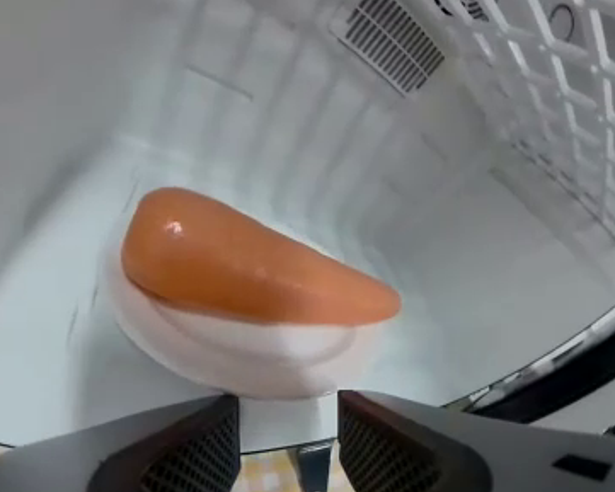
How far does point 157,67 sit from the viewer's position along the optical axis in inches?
5.90

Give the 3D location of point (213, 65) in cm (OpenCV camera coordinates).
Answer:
(-6.6, -13.4, 16.3)

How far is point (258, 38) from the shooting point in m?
0.161

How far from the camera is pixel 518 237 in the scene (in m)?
0.204

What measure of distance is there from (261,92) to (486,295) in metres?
0.267

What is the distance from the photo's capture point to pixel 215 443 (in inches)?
2.90

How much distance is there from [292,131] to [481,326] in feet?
0.811

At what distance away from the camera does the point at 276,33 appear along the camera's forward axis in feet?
0.530

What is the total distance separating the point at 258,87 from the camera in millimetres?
183

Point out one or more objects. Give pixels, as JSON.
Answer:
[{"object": "food", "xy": [246, 259]}]

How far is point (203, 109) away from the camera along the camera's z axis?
0.180 meters

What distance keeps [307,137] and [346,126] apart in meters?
0.037

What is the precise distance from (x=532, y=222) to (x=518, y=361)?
0.414ft

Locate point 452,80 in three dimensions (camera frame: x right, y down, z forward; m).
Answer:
(0.140, -0.162, 0.213)

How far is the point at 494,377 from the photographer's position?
7.37 inches
